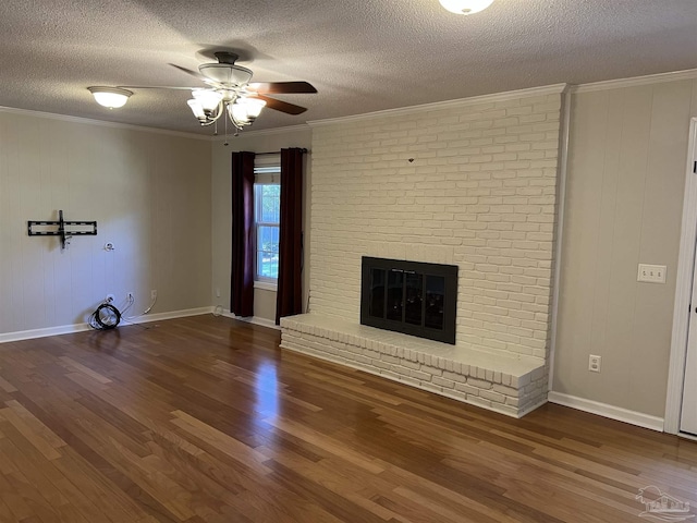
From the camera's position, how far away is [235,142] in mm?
6473

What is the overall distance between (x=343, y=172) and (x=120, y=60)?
2.41 m

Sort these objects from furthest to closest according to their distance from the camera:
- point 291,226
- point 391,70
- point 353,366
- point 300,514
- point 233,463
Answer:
point 291,226, point 353,366, point 391,70, point 233,463, point 300,514

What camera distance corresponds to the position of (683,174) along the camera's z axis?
327cm

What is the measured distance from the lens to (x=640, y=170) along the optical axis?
344 cm

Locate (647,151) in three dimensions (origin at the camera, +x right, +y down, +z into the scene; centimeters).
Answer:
(198, -72, 340)

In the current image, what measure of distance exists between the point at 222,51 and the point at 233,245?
358 centimetres

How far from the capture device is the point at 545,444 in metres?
3.19

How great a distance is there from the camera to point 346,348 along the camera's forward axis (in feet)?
15.4

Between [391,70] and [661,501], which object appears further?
[391,70]

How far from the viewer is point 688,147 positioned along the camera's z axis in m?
3.24

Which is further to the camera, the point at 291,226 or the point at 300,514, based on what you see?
the point at 291,226

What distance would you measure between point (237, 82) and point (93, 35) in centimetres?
79

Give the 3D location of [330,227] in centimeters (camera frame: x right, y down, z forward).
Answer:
(-19, -36, 534)

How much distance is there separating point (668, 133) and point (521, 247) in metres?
1.20

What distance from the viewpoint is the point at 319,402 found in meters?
3.78

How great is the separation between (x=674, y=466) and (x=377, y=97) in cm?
323

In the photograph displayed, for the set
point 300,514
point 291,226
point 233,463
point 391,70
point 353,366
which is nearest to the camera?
point 300,514

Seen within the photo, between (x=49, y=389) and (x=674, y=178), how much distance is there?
462 centimetres

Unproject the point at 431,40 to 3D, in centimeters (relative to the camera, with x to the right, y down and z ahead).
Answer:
(44, -117, 274)

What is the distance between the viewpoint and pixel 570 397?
12.5ft

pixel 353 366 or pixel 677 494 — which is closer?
pixel 677 494

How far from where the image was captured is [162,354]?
4.93m
